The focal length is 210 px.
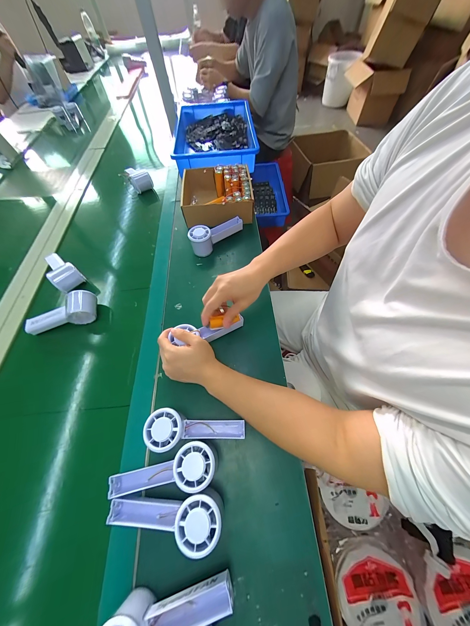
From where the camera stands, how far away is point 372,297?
0.266 metres

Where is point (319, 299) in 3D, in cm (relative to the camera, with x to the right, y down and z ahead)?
(26.0, -4.2, 64.3)

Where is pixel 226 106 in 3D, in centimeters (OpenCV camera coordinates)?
(-4.1, -94.5, 96.1)

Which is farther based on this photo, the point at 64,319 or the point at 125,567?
the point at 64,319

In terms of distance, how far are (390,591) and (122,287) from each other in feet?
6.460

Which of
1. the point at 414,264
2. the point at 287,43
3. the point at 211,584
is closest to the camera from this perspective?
the point at 414,264

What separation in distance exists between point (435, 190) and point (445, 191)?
10mm

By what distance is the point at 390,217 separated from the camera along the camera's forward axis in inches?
9.76

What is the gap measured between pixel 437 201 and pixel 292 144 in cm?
159.1

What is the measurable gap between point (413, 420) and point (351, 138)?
2252 millimetres

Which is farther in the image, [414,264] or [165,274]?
[165,274]

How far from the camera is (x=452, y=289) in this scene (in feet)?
0.581

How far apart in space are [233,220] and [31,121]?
6.475ft

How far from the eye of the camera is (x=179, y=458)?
29.5 centimetres

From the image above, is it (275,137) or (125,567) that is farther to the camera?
(275,137)

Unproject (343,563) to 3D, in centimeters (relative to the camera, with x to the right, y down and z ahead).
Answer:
(28.8, 66.7, 55.8)

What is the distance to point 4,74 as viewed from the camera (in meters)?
1.393

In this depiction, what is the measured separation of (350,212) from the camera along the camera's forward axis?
0.432 m

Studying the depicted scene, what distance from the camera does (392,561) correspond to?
1.825 ft

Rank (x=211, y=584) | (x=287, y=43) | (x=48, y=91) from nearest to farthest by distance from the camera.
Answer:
(x=211, y=584) < (x=287, y=43) < (x=48, y=91)

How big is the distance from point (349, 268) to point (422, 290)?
0.130 m

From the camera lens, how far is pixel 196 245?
0.520 metres

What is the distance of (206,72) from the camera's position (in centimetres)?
118.7
